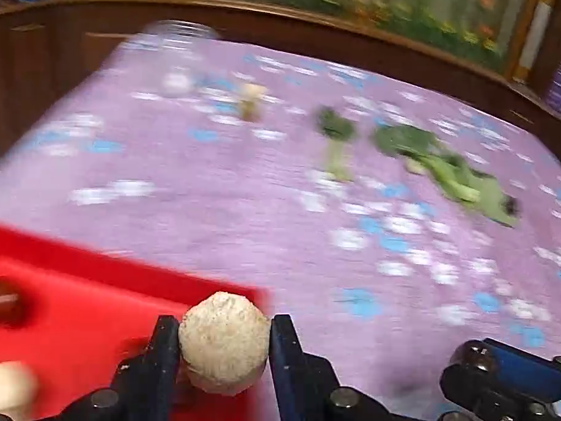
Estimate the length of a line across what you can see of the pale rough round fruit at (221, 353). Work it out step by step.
Physical span: about 3.4 cm
Edges: (218, 394), (227, 292)
Span in pixels = sqrt((227 - 218)^2 + (394 - 292)^2) = 102 px
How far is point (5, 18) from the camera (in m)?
1.019
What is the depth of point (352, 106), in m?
0.504
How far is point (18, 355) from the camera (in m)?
0.183
